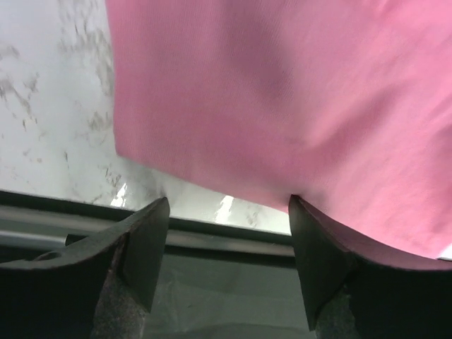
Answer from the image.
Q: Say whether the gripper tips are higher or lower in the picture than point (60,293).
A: Higher
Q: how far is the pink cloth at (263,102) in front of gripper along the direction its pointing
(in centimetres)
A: ~2.3 centimetres
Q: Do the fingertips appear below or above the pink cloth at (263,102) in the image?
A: Below
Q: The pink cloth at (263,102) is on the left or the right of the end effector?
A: Right
